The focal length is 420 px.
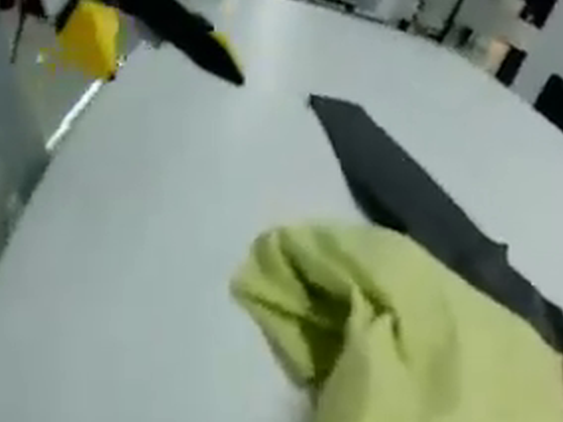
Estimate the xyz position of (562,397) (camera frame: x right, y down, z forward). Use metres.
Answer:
(0.196, 0.127, 0.222)

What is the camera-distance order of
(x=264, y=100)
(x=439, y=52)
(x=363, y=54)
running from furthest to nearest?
(x=439, y=52) > (x=363, y=54) > (x=264, y=100)

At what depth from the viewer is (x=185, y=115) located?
0.446 meters

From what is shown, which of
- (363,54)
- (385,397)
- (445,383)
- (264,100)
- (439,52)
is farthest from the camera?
(439,52)

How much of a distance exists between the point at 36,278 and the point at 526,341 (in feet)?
1.129

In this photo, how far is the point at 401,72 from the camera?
2.938 ft

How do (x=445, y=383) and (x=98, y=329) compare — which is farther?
(x=98, y=329)

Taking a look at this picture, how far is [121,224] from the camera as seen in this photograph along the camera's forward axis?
11.19 inches

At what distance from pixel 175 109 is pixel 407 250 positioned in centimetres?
29.9

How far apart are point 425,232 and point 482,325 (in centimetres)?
11.3

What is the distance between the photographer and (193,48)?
0.930 feet

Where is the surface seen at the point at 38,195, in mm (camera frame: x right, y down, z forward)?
(-193, -21, 290)

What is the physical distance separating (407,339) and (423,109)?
568 mm

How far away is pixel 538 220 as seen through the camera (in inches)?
18.11

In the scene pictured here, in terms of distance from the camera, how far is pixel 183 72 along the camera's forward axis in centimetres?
55.6

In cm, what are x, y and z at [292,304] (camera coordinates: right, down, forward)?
(0.6, 5.7, 24.9)

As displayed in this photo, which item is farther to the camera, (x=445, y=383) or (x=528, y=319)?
(x=528, y=319)

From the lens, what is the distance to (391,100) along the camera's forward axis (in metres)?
0.677

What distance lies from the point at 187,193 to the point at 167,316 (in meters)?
0.126

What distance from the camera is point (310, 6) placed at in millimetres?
1476

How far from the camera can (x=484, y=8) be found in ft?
15.416

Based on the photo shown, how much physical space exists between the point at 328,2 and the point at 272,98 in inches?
209.38

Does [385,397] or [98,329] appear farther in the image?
[98,329]
